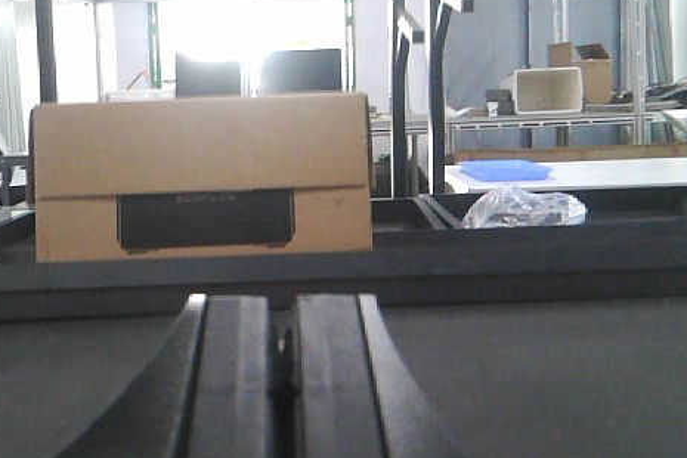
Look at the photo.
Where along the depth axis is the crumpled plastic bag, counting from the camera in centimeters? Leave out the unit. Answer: 171
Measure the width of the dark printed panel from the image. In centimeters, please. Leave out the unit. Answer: 7
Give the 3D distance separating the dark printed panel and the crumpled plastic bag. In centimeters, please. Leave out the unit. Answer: 99
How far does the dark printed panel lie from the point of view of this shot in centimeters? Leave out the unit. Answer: 100
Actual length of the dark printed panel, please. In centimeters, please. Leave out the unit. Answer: 24
